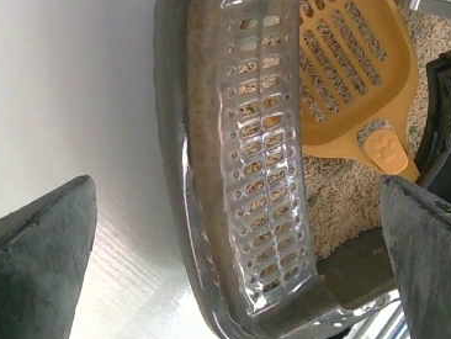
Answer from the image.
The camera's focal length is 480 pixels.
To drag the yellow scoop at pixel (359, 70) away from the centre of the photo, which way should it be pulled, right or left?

right

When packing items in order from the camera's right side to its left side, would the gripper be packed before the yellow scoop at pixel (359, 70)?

no

